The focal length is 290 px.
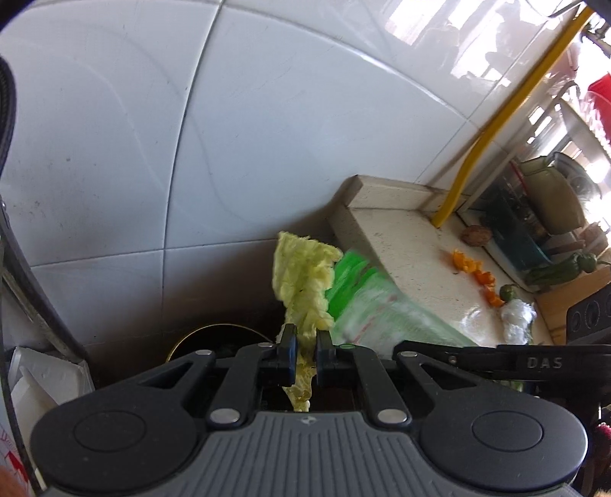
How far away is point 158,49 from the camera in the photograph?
0.120 m

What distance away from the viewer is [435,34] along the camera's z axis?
0.174 metres

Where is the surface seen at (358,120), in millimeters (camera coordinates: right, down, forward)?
(46, -139, 251)

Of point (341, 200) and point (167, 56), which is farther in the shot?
point (341, 200)

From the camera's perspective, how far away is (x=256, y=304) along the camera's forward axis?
20.38 inches

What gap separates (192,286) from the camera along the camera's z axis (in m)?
0.379

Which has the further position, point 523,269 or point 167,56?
point 523,269

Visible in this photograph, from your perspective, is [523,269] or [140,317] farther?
[523,269]

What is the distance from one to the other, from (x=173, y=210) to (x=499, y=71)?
1.338ft

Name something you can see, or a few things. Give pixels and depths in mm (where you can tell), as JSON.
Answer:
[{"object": "yellow pipe", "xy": [481, 142], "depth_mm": 343}, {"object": "pale yellow-green cabbage leaf", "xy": [302, 279]}, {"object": "white tiled wall", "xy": [267, 115], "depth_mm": 209}]

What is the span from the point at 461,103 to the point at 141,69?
33.4 centimetres

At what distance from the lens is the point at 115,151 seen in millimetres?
167

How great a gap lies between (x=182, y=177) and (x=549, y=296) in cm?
73.5

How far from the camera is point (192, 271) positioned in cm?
35.0

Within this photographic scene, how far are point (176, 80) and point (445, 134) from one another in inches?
12.67

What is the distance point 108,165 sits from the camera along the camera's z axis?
0.173 meters

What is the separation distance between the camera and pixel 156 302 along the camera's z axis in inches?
14.52

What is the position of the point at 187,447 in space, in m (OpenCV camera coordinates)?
(-0.026, 0.038, 0.047)
